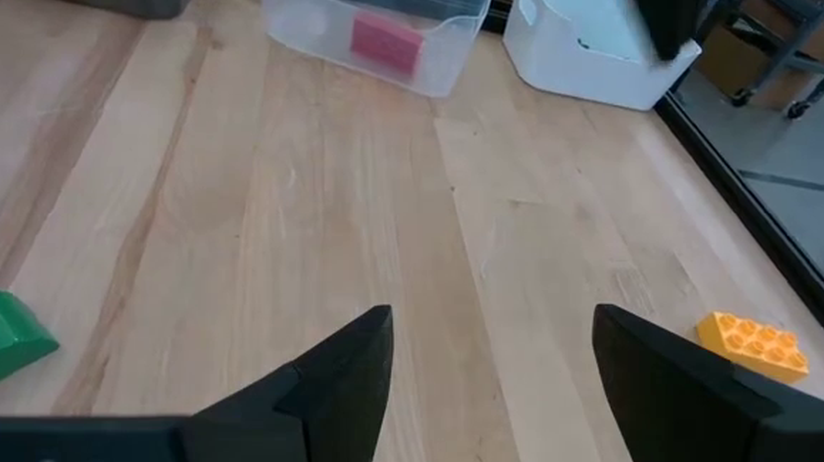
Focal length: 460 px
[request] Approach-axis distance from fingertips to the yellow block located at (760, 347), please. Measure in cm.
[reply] The forward offset of the yellow block located at (760, 347) from the gripper's fingertips along the tool axis is 15.1 centimeters.
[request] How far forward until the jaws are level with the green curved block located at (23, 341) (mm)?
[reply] The forward offset of the green curved block located at (23, 341) from the gripper's fingertips along the tool axis is 52 millimeters.
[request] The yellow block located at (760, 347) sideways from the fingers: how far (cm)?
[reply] The horizontal offset in the image from the tool tip to the yellow block located at (760, 347) is 18.5 centimeters right.
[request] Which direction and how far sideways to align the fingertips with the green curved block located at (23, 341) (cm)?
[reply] The lateral move that lines the hand up with the green curved block located at (23, 341) is 17.0 centimeters left.
